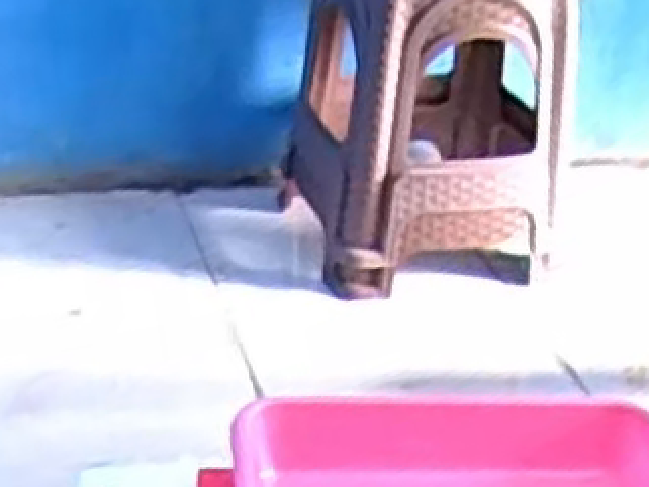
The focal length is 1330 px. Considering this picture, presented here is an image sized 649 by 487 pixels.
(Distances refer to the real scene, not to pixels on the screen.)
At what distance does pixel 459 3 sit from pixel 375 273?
381mm

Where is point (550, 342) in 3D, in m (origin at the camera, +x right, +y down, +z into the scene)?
(0.300, 0.131, 1.742)

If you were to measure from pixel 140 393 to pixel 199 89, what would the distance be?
0.659 metres

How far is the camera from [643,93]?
7.599 feet

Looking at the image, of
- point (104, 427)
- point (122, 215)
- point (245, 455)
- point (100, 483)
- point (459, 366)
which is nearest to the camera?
point (245, 455)

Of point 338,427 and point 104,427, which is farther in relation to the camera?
point 104,427

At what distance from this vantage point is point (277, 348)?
1.690 meters

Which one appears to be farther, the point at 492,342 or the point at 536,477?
the point at 492,342

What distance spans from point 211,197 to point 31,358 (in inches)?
22.61

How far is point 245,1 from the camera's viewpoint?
80.77 inches

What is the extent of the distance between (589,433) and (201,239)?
4.427ft

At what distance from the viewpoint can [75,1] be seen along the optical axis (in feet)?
6.570

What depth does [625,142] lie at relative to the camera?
2.397m

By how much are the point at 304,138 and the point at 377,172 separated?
20.2 cm

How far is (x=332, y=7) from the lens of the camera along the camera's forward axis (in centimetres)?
192.1

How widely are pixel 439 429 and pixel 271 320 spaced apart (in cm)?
107.9

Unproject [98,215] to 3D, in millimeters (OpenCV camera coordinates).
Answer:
(-347, -43, 2058)

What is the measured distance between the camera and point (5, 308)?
1767 millimetres

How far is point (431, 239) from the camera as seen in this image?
183.6 cm

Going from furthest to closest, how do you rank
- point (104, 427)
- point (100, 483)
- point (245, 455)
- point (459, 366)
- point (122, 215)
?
point (122, 215)
point (459, 366)
point (104, 427)
point (100, 483)
point (245, 455)

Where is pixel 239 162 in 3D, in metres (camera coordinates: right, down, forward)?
(-0.135, -0.129, 2.129)

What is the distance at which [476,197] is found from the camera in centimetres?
184.1

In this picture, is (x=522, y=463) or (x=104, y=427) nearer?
(x=522, y=463)
